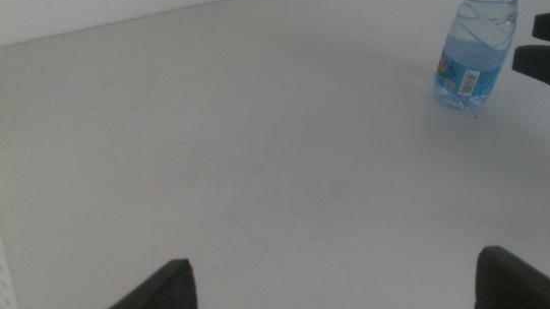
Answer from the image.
how much sideways and how much vertical for the gripper to target the bottle
Right by 5.8 inches, up by 1.4 inches
How far in front of the tool tip does the bottle sit along the gripper's pointing direction, ignoring sideways offset?
Around 14.3 inches
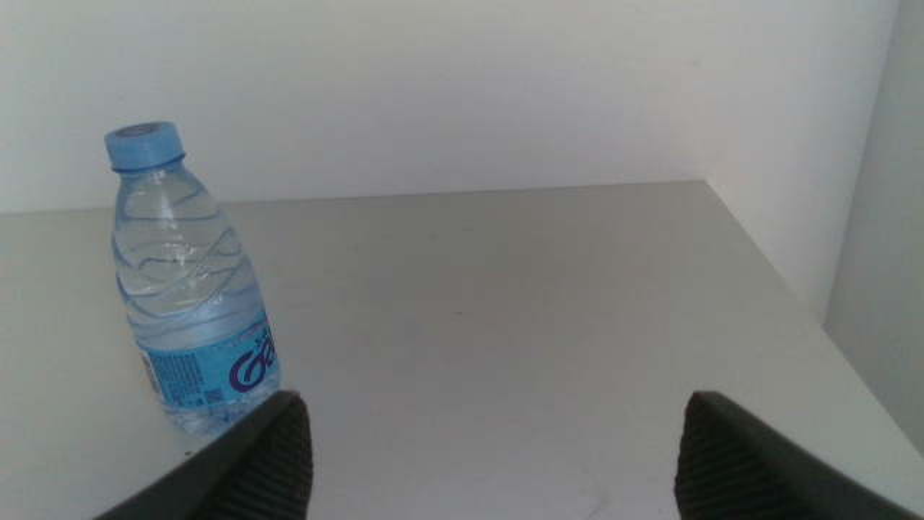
How far in front of the tool tip does the bottle sit along the gripper's pointing direction, ignoring sideways offset?
Around 7.2 inches
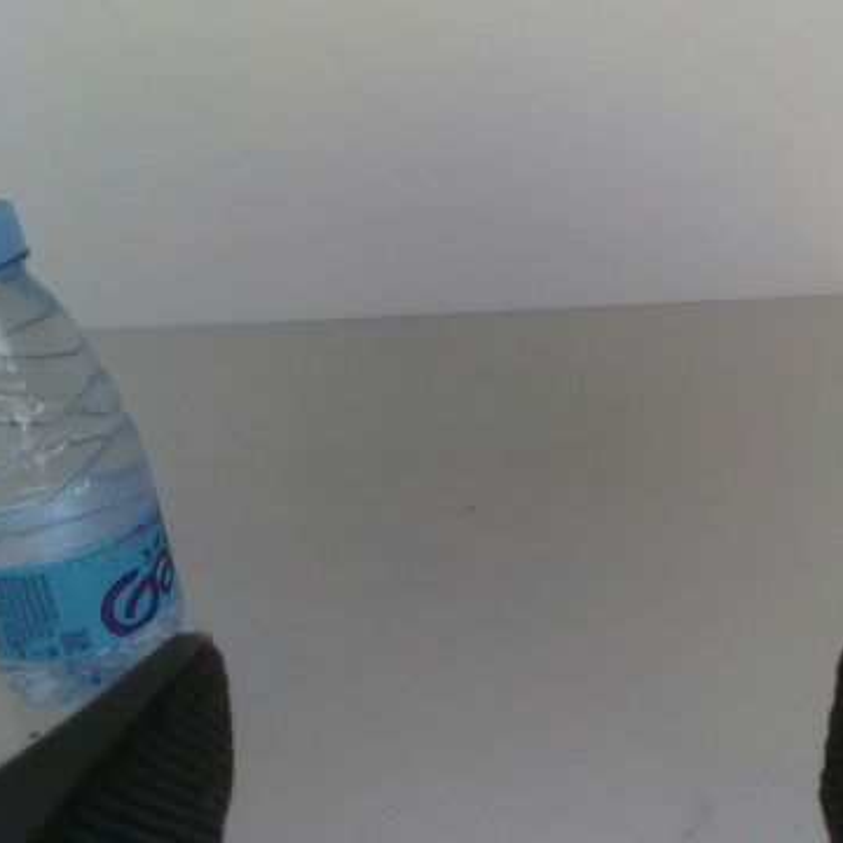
How far in front of the tool tip does the bottle seen at (31, 446) sit along the gripper's pointing direction, ignoring sideways offset?
Around 7.3 inches
